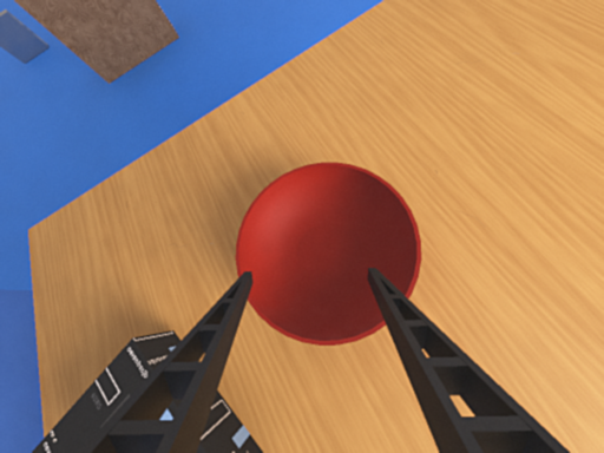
How should I move — left/right, up/down — so the gripper aims at the spot at (596,26)? 11.4 inches to the right; 7.0 inches up
How far must you still advance to be level with the bowl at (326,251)? 3.4 inches
In the end effector's frame, where vertically is the spot at (412,0) compared with the gripper's line of pointing? 9.4 inches up
what's the side-to-side gap from the fingers to the bowl 0.7 inches to the right
Which side would I find the spot at (56,256) on relative to my fingers, left or right? Left
Is the gripper going to be short of the spot at (596,26) even after moving 3 inches in the direction it points? True or false? True
